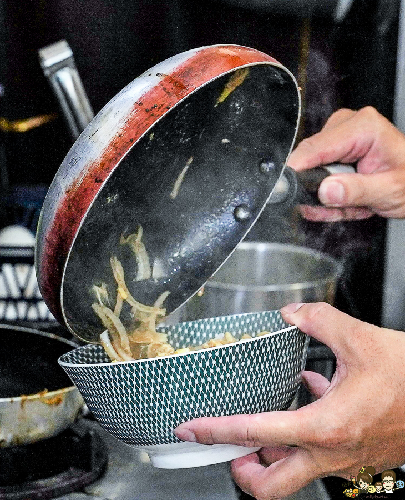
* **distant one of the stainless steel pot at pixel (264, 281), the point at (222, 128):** The stainless steel pot at pixel (264, 281)
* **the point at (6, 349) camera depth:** 74 cm
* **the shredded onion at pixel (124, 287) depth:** 66 cm
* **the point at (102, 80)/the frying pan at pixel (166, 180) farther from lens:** The point at (102, 80)
